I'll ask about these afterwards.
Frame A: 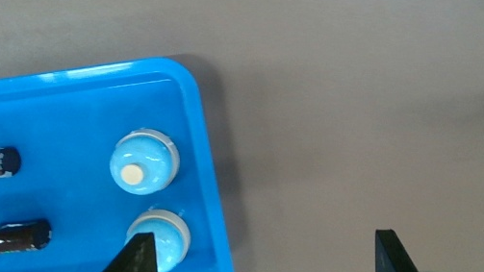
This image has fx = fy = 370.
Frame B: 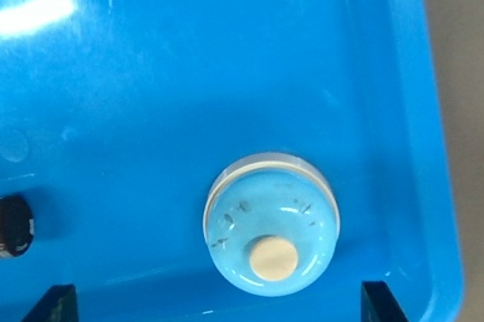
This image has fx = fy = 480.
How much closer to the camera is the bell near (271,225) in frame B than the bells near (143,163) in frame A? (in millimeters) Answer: 146
